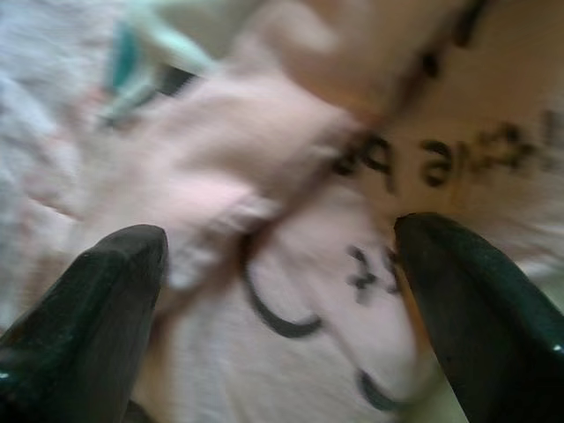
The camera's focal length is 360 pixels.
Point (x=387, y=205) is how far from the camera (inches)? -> ~4.1 in.
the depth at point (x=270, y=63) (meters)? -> ~0.104 m.
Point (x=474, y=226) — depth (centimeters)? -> ~8.9 cm.
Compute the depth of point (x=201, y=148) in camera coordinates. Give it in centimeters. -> ~10.8 cm.
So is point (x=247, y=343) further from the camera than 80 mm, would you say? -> Yes.
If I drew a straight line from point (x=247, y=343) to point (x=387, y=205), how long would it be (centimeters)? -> ~6.4 cm.
